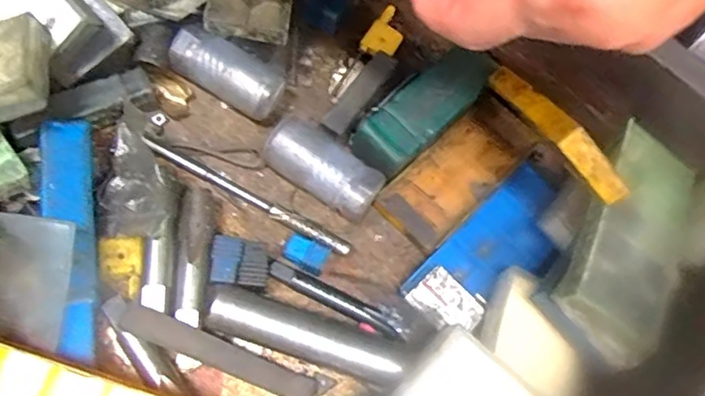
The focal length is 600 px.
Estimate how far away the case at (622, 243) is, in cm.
24.9
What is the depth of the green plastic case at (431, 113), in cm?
29.5
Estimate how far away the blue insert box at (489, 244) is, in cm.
28.3
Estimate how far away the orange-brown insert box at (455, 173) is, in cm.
30.3
